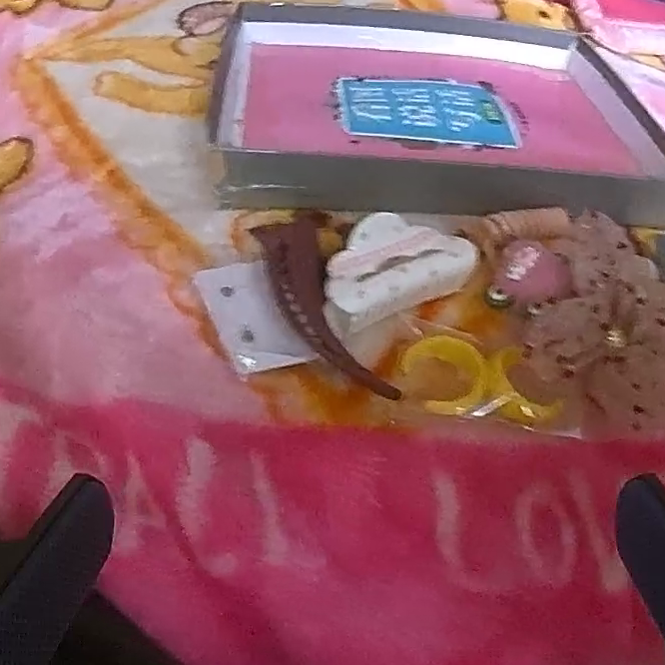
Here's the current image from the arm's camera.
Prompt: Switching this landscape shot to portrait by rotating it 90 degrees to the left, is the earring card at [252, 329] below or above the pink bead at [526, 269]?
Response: Below.

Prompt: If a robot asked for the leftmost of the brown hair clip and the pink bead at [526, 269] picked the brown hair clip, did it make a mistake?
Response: No.

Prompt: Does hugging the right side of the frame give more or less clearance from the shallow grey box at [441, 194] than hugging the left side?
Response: Less.

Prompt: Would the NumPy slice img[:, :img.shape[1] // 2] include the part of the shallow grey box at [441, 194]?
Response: No.

